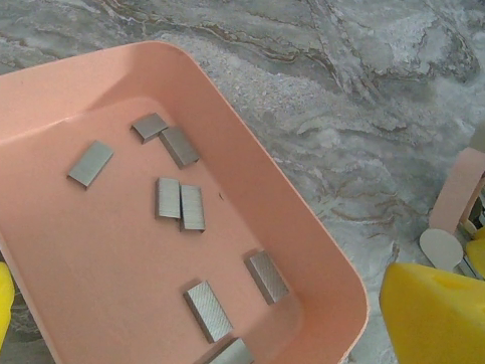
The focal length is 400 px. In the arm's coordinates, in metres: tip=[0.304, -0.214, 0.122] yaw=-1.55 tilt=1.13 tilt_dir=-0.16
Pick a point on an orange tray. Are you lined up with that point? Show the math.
Orange tray: pixel (103, 269)
Going straight down, the gripper lands at: (116, 353)
Error right in the image: about -0.010 m
Error up in the image: about 0.035 m
Image right, in the arm's axes = (cos(yaw), sin(yaw)) = (cos(-1.55), sin(-1.55)) = (0.021, -1.000)
Image up, in the arm's axes = (-sin(yaw), cos(yaw)) = (1.000, 0.021)
Move = error right * image right + error up * image up = -0.010 * (0.021, -1.000) + 0.035 * (1.000, 0.021) = (0.035, 0.011) m
New position = tip + move = (0.304, -0.214) + (0.035, 0.011) = (0.339, -0.203) m
Length of the move = sqrt(0.035^2 + 0.011^2) = 0.037 m
Lined up (within 0.02 m)? 0.037 >= 0.02, so no
